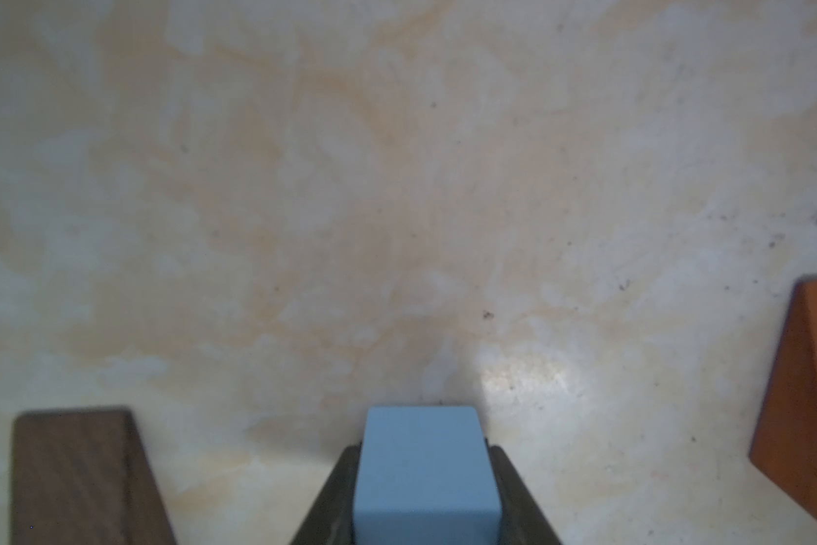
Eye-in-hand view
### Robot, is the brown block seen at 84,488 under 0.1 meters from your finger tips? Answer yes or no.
yes

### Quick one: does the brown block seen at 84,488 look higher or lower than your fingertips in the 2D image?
lower

